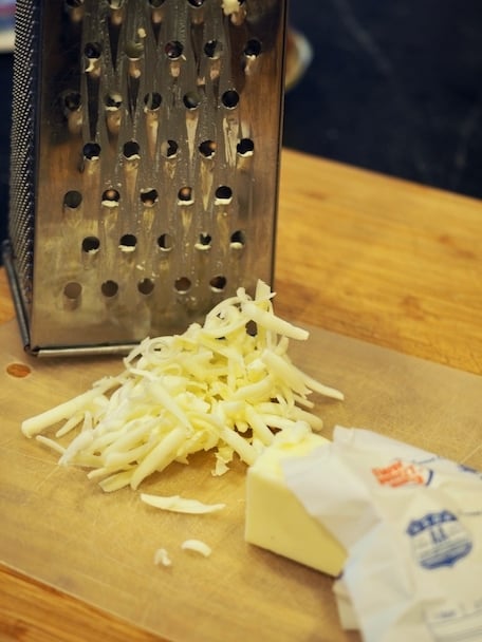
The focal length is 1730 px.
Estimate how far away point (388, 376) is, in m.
0.737
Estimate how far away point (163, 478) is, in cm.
66.6
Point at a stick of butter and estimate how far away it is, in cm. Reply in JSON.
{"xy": [285, 508], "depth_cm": 61.2}
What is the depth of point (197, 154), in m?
0.713
